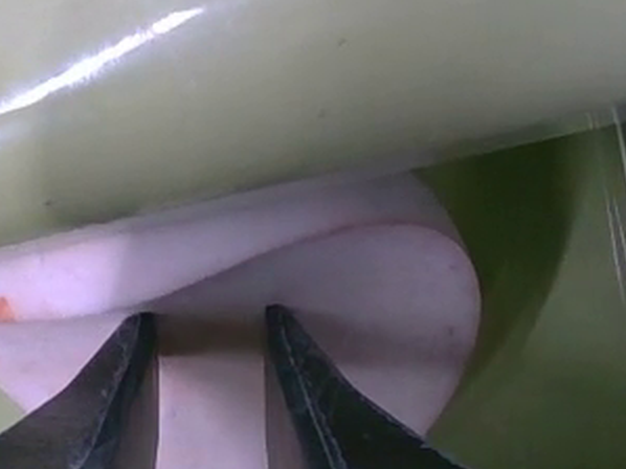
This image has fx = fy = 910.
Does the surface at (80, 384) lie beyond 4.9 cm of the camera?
yes
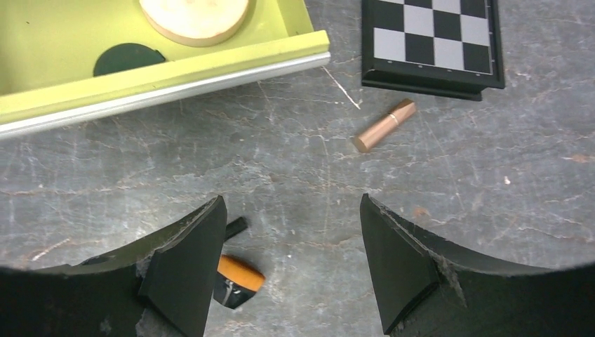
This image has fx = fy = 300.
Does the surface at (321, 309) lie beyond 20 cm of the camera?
yes
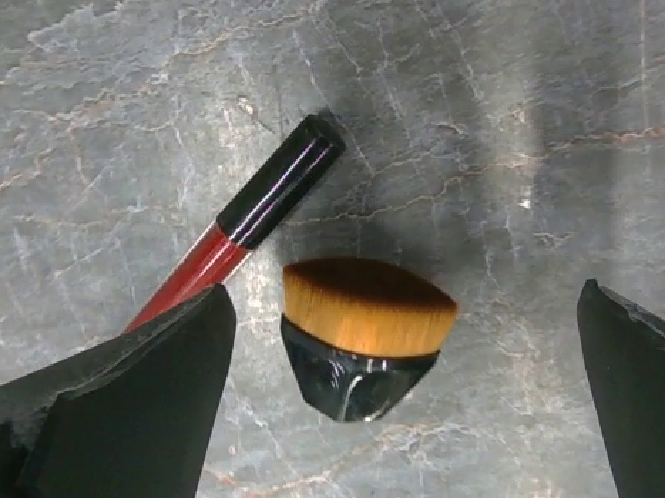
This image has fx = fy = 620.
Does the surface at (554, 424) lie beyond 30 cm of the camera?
no
